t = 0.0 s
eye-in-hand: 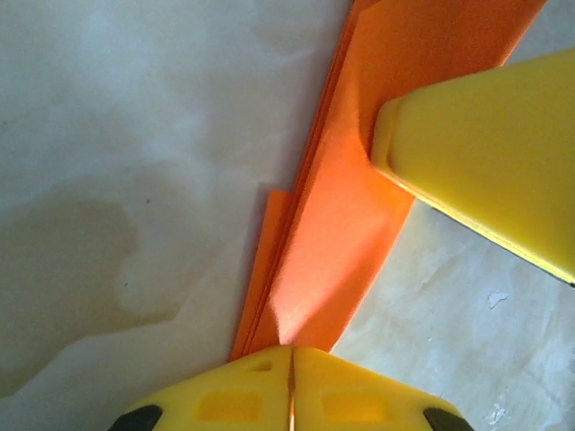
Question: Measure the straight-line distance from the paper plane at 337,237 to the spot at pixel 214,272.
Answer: My estimate is 31 mm.

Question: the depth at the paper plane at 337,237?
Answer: Estimated at 93 mm.

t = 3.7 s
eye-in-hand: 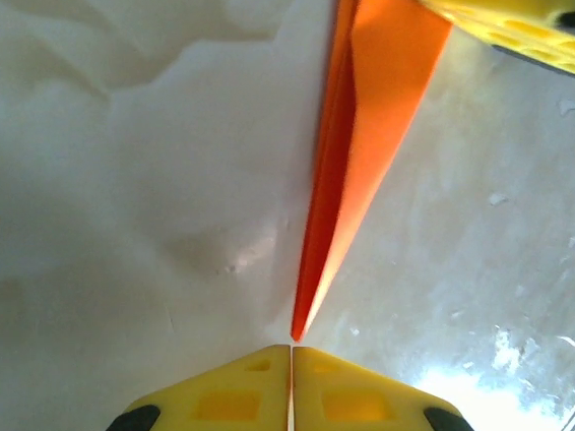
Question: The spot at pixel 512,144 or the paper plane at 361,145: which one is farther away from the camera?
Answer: The spot at pixel 512,144 sits farther back.

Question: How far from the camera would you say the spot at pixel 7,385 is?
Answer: Close to 68 mm.

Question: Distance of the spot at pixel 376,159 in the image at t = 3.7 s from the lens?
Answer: It's 100 mm away.

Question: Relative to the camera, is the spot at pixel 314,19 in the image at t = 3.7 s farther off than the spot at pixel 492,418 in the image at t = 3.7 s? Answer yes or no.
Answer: no

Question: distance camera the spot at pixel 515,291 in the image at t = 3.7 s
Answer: The spot at pixel 515,291 in the image at t = 3.7 s sits about 169 mm away.

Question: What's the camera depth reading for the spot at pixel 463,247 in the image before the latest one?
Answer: 136 mm from the camera.

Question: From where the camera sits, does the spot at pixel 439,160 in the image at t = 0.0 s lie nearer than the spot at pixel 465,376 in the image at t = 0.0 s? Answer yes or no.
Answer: yes

